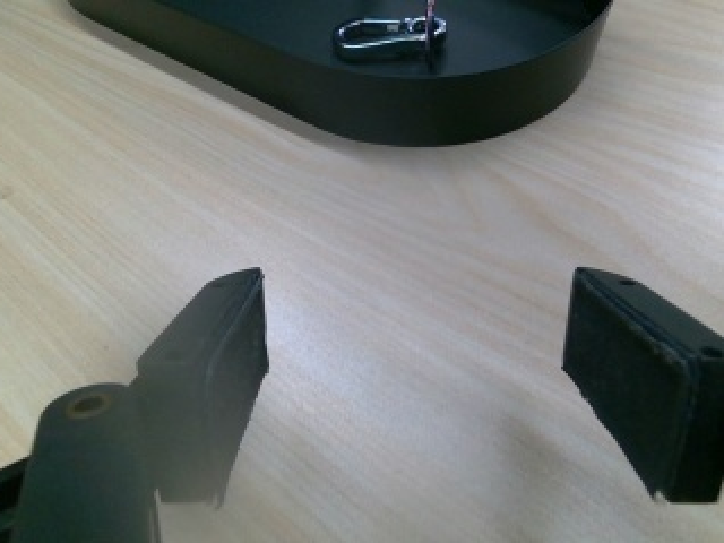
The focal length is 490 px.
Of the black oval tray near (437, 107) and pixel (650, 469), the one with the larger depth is the black oval tray near (437, 107).
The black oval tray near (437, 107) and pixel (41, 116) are 165 mm apart.
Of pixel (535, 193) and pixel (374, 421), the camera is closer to pixel (374, 421).
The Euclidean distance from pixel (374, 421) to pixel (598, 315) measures 65 mm.
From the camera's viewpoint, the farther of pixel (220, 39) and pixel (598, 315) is pixel (220, 39).
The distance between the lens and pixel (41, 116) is 207 mm.
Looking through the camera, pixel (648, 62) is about 201 mm away.
